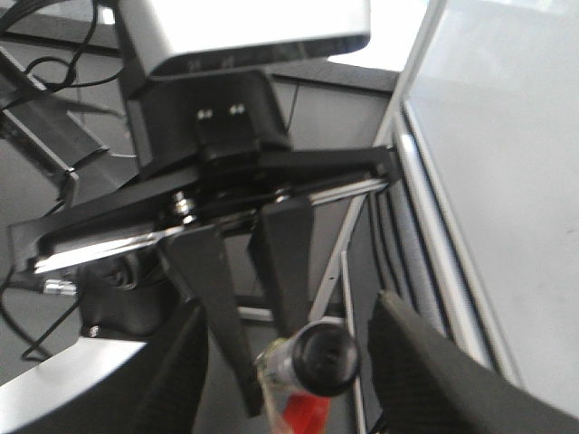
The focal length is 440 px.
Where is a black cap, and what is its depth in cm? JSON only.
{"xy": [327, 353], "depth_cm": 8.9}
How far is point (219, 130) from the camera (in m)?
0.16
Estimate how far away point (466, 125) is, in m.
0.54
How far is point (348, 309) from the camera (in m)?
0.92
